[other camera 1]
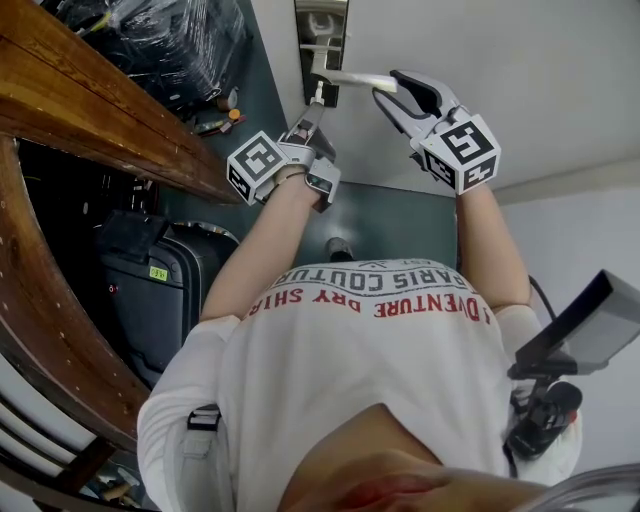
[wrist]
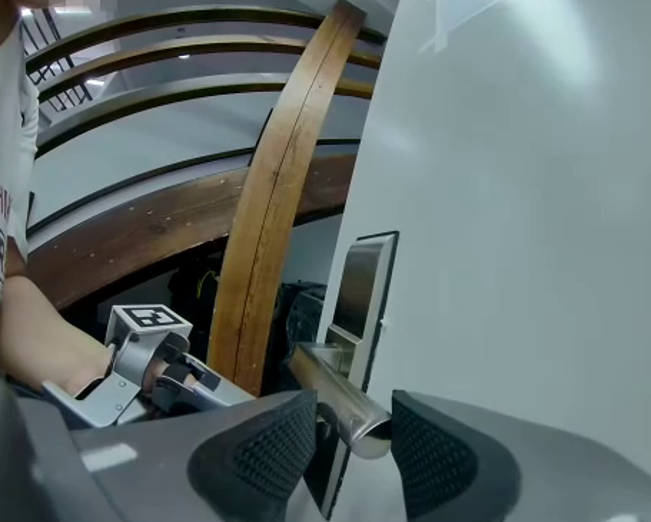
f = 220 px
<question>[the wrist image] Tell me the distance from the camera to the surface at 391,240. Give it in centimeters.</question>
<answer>approx. 19.4 cm</answer>
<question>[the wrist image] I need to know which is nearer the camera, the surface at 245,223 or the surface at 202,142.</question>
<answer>the surface at 245,223</answer>
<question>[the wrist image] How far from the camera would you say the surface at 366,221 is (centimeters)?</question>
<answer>approx. 24.7 cm</answer>
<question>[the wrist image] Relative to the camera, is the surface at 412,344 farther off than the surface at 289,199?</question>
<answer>no</answer>
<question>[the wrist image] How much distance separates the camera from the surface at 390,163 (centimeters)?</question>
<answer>approx. 23.7 cm</answer>
